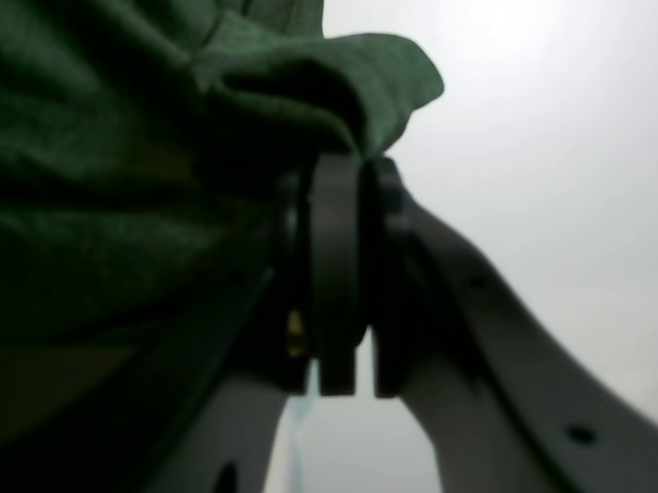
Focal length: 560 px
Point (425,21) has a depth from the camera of 23 cm.
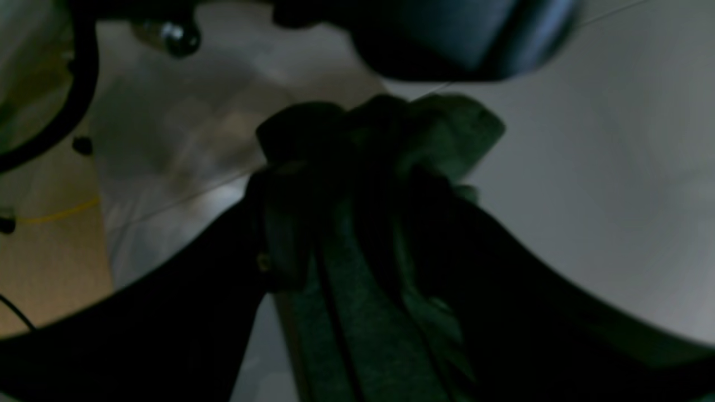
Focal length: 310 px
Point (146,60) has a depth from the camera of 22 cm.
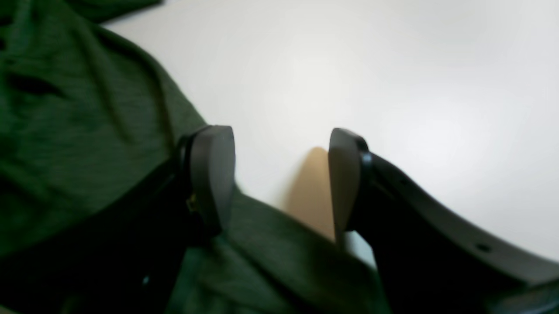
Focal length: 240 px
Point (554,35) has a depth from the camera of 13 cm.
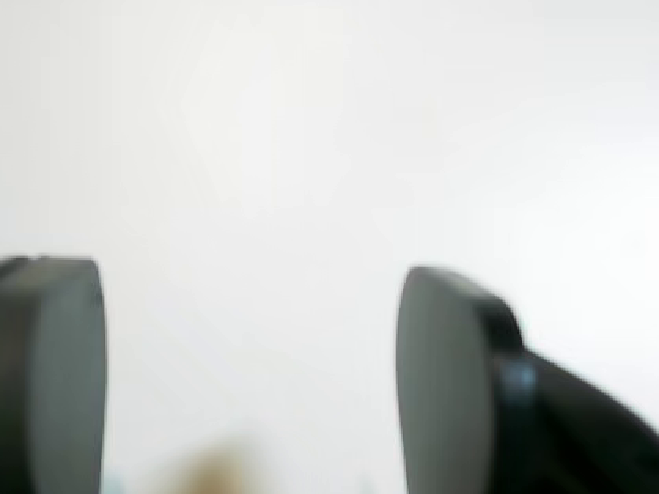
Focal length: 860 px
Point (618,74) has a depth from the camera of 18 cm.
